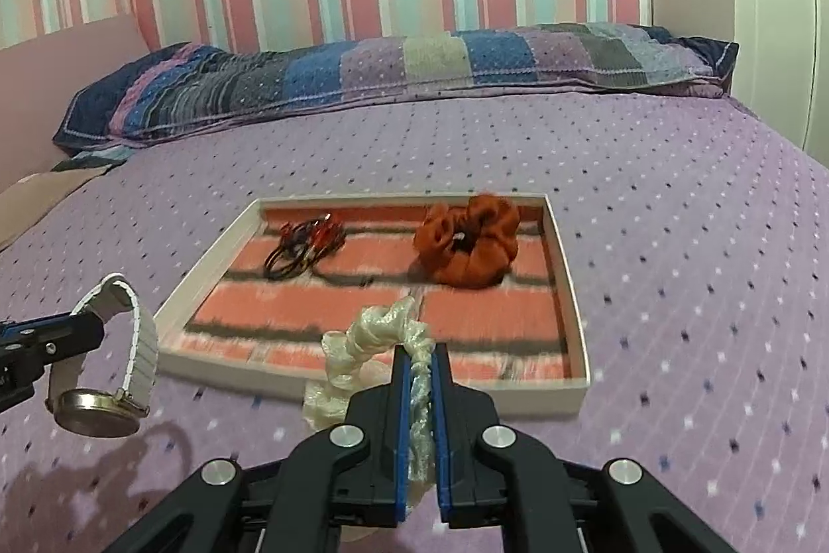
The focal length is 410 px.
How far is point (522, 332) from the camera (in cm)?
29.5
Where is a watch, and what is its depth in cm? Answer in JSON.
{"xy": [81, 410], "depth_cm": 12.2}
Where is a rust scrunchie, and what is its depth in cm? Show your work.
Position in the image: (475, 260)
Edges: (413, 241), (516, 241)
Size in the image = 516 - 413 = 103 px
Actual size ≈ 8.6 cm
Depth = focal length · actual size / size in the image = 410 · 8.6 / 103 = 34.2 cm
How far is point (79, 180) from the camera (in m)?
0.82
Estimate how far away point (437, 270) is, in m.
0.35
